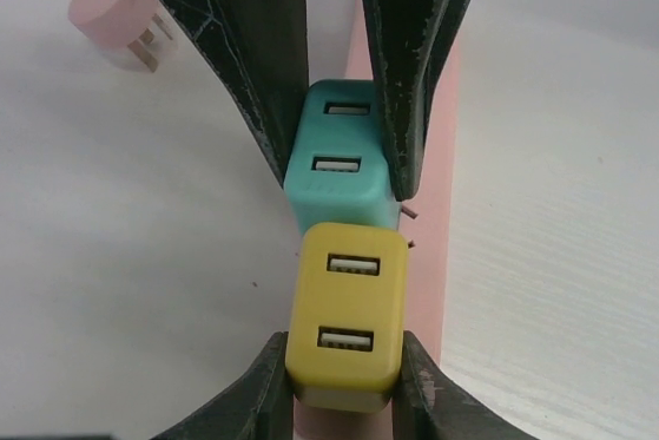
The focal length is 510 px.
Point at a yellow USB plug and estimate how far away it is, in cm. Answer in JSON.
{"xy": [347, 321], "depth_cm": 11.3}
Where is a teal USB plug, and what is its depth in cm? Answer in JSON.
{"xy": [336, 183], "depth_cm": 12.3}
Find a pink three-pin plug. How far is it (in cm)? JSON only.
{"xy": [114, 18], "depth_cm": 20.8}
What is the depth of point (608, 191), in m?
0.22
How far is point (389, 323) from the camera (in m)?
0.11
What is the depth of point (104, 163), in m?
0.21
